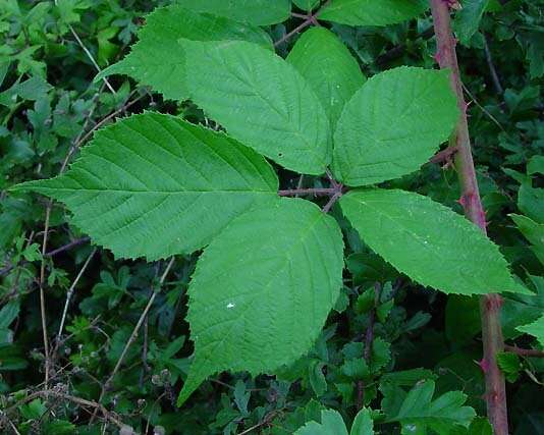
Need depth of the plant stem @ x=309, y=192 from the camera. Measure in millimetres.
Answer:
362 mm.
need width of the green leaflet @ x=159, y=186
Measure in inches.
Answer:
2.0 in.
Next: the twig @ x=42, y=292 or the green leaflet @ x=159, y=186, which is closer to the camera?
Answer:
The green leaflet.
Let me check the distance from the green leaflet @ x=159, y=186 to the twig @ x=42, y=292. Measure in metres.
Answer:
0.203 m.
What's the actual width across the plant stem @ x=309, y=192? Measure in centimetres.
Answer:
0.2 cm.
